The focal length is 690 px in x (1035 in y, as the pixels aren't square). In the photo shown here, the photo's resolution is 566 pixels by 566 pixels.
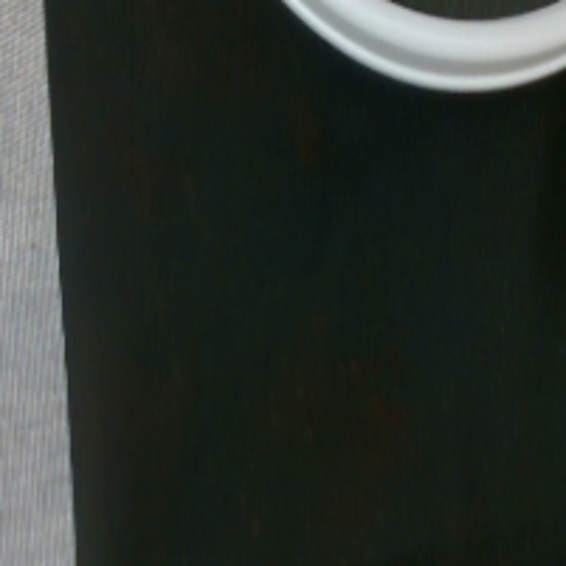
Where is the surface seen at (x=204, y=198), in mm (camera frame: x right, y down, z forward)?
(-39, -28, 342)

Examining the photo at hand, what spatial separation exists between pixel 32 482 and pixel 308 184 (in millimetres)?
162

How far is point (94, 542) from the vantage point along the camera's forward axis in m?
0.324

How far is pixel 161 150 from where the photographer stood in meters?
0.343

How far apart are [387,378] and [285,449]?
0.180 ft

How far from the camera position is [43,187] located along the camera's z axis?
33.9 centimetres

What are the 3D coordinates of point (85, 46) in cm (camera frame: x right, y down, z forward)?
(-9.7, -7.8, 34.6)

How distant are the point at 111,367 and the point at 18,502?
58 mm

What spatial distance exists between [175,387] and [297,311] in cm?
6.4

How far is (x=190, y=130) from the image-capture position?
0.345 metres

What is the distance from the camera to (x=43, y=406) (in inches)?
12.97

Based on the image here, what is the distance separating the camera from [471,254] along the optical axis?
0.346m

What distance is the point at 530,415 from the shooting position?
1.115 ft

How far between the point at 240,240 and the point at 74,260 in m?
0.080

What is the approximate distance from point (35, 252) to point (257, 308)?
0.354ft

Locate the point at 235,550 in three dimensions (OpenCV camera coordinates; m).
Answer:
(-0.023, 0.084, 0.327)

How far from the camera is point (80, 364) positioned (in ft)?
1.088

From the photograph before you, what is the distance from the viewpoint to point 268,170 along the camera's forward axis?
34.5cm
